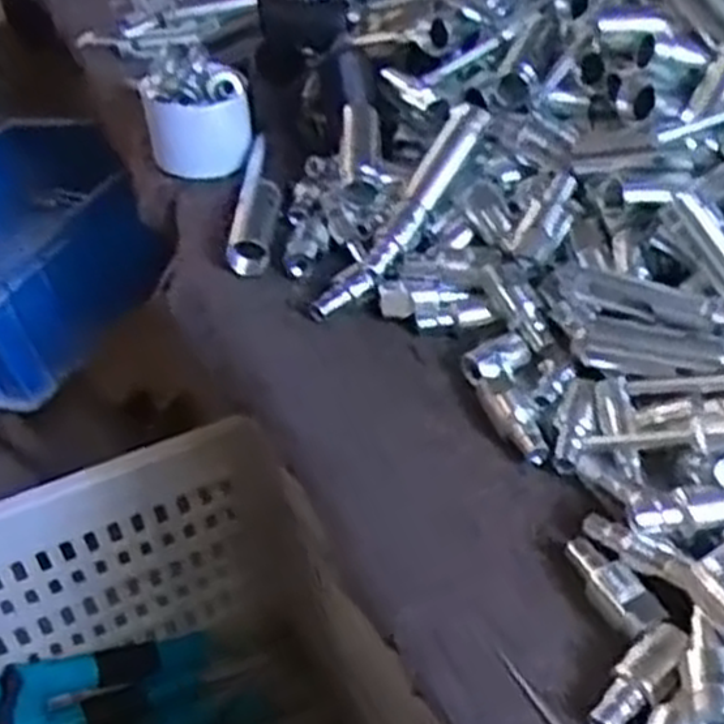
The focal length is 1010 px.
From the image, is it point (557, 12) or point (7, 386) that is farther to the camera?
point (7, 386)

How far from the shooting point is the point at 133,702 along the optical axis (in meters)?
0.980

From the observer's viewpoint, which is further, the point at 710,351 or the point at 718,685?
the point at 710,351

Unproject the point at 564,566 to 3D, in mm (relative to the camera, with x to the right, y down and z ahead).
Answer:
(88, 89, 432)

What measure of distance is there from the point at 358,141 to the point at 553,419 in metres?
0.214

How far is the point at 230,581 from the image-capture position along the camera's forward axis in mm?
1024

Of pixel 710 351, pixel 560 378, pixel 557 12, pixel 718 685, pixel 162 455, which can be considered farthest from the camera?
pixel 162 455

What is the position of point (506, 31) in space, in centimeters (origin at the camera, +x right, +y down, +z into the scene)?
(9.0, -20.3, 64.8)

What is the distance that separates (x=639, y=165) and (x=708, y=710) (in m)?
0.295

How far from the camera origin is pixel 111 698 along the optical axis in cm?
97.8

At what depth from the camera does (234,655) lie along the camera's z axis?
101.0 cm

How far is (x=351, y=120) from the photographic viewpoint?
2.047 feet

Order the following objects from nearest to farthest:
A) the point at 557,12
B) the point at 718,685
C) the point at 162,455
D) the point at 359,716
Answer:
the point at 718,685, the point at 557,12, the point at 162,455, the point at 359,716

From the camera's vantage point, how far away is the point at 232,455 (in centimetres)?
90.3

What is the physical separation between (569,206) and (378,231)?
0.348ft

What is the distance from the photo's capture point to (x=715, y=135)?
0.524m

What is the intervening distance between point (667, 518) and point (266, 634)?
2.180 ft

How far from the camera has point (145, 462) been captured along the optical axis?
0.873m

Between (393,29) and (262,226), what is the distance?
0.208m

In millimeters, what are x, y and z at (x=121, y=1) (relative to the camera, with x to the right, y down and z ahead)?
(-200, -299, 892)

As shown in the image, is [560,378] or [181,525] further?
[181,525]

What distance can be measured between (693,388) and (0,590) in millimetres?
656

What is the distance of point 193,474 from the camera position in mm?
898
